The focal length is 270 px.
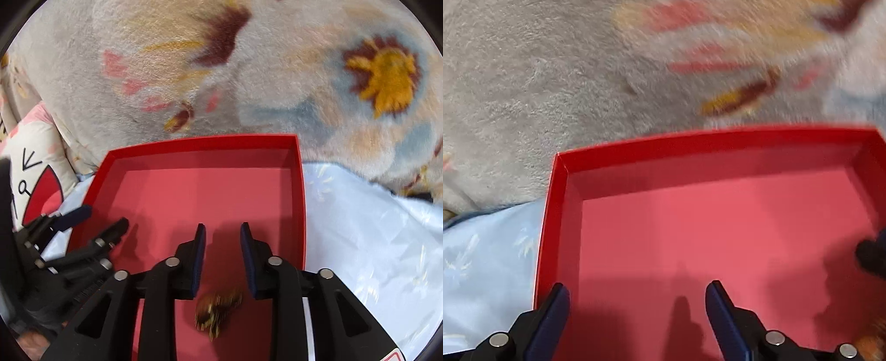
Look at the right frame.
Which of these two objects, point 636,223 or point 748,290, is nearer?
point 748,290

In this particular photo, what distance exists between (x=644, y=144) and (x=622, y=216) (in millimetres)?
51

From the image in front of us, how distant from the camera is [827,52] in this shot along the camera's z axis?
0.436 ft

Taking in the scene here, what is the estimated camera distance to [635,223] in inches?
6.85

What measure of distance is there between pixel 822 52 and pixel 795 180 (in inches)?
3.85

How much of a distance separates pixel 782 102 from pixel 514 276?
229 mm

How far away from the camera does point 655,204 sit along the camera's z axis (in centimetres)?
18.2

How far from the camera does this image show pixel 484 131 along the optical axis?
0.171m

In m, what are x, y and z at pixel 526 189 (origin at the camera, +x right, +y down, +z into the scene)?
(-0.123, 0.005, 0.217)

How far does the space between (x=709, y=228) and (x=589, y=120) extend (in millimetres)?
110

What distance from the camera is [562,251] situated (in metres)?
0.141

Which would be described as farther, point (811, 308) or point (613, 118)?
point (613, 118)

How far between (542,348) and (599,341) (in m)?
0.068

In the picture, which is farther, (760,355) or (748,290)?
(748,290)

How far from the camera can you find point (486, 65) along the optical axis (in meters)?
0.135

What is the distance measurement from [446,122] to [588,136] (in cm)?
12.0

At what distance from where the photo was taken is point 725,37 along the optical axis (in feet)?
0.442

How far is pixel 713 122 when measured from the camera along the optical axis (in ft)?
0.592

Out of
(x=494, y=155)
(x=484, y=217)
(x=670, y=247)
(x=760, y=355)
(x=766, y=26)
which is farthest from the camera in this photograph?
(x=484, y=217)

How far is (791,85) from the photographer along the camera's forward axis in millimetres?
155

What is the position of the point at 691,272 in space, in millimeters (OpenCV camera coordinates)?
(17, 54, 151)

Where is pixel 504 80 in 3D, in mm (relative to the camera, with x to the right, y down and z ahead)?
(-103, -71, 147)

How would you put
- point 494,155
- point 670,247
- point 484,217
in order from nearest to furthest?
point 670,247, point 494,155, point 484,217
